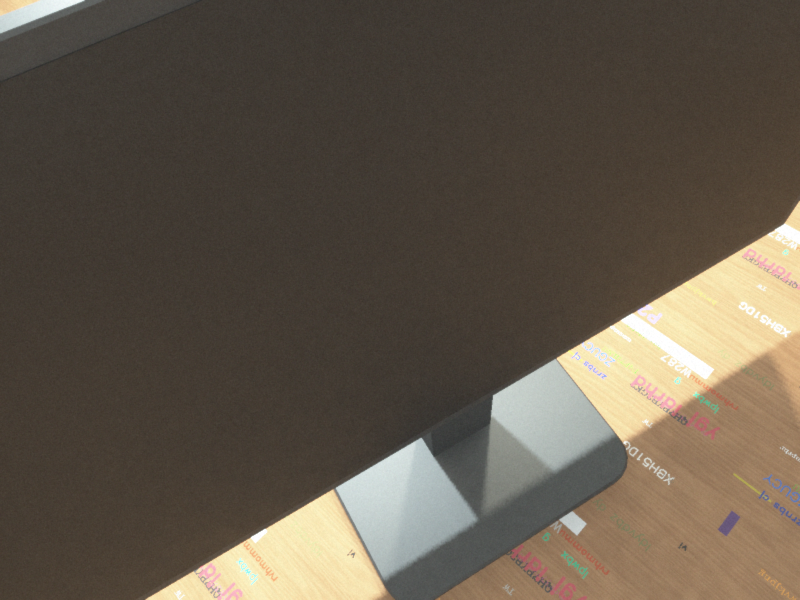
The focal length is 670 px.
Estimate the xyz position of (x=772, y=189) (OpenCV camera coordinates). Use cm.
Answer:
(25.1, -7.4, 45.1)

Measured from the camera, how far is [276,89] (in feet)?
0.60

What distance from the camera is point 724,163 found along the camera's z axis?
1.237ft

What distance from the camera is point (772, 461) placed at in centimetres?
53.3

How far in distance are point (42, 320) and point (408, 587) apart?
37.9cm

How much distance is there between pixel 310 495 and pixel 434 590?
0.444 ft

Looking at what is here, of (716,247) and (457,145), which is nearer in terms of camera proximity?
(457,145)

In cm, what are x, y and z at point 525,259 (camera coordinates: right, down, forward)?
(6.3, -2.0, 33.9)

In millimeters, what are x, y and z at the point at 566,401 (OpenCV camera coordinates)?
(140, 85, 562)

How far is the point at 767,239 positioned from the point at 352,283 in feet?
1.71

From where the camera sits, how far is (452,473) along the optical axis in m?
0.54

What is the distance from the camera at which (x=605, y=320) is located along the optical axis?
1.565 ft

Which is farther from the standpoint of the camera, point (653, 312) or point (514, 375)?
point (653, 312)

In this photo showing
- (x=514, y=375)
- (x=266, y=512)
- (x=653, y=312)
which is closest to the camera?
(x=266, y=512)

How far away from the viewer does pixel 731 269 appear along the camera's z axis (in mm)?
626

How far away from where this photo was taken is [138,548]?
359mm

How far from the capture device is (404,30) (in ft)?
0.62

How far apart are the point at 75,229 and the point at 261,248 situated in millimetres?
61

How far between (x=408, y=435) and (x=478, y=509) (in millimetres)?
120

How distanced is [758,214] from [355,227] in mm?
356

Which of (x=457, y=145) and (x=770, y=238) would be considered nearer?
(x=457, y=145)

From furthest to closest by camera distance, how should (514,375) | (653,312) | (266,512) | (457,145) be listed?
(653,312) → (514,375) → (266,512) → (457,145)

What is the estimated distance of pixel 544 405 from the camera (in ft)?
1.84
